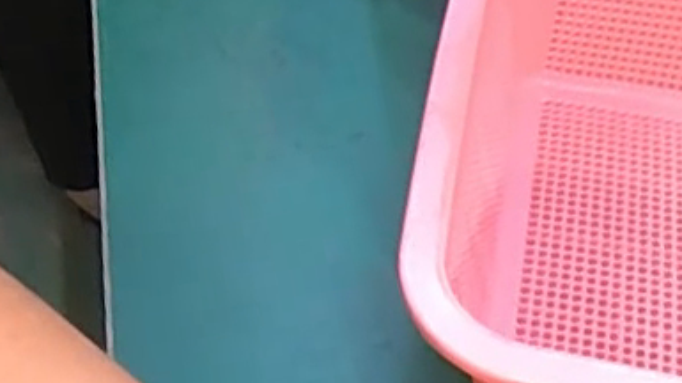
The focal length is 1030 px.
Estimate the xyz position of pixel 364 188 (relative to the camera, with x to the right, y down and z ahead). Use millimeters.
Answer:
(9, -1, 411)

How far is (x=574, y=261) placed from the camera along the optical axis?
0.40m

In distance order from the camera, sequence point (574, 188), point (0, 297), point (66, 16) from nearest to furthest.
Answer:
point (0, 297) → point (574, 188) → point (66, 16)

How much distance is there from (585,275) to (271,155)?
13.5 centimetres

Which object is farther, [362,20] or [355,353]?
[362,20]

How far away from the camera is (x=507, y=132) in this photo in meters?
0.42

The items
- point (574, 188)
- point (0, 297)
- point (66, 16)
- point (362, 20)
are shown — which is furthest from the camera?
point (66, 16)

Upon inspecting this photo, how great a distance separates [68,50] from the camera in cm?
124.0

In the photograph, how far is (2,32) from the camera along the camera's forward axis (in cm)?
125.4

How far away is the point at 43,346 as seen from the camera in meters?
0.29

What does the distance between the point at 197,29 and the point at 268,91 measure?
5.3 cm

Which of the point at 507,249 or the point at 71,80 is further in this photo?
the point at 71,80

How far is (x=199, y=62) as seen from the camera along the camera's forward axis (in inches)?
18.26

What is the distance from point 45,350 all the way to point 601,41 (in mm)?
268

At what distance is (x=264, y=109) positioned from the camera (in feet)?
1.47

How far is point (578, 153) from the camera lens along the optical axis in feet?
1.41

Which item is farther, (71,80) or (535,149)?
(71,80)

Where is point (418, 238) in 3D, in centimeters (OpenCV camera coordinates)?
(2.3, 1.4, 30.4)

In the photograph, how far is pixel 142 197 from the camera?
0.42 meters

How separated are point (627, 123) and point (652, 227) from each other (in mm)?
55

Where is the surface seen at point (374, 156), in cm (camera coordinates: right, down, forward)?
(1.4, -1.4, 42.6)

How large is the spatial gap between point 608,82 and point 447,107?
0.14m

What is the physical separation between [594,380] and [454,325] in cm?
3.9
